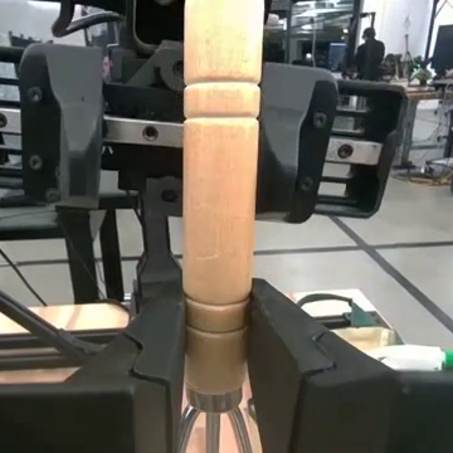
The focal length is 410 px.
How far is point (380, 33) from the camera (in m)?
5.153
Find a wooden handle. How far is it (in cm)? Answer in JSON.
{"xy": [223, 20], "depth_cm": 8.4}
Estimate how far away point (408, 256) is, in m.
2.771
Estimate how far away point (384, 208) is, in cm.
358.8
